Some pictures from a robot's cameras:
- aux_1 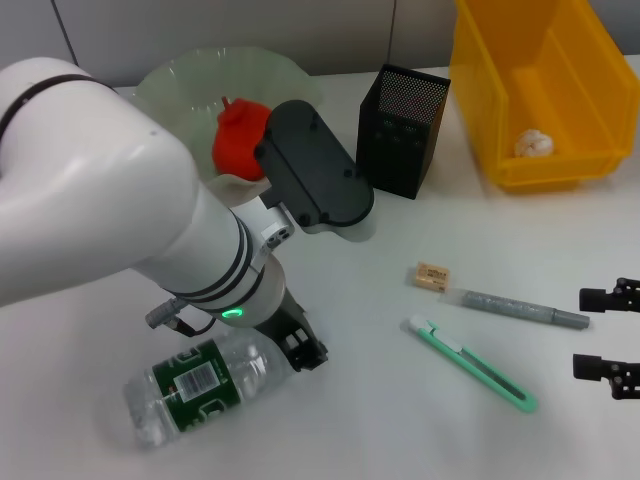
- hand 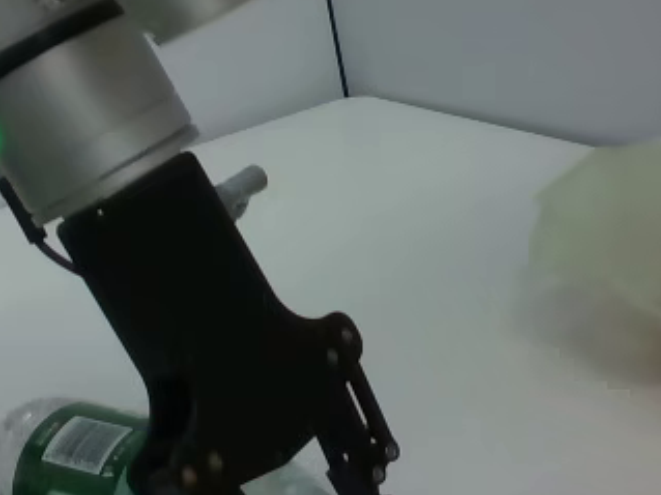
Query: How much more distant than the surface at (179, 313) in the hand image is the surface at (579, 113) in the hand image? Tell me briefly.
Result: 0.505 m.
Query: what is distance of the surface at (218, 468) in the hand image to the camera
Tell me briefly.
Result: Approximately 0.358 m.
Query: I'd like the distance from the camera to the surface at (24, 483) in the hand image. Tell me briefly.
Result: Close to 0.445 m.
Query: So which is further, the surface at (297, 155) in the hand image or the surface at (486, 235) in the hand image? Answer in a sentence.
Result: The surface at (297, 155) in the hand image lies farther out.
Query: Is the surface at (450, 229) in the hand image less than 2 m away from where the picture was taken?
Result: Yes.
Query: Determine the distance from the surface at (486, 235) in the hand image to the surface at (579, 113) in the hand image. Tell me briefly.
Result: Around 0.169 m.
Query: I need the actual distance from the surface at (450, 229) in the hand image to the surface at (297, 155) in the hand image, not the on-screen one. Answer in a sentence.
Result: I get 0.232 m.
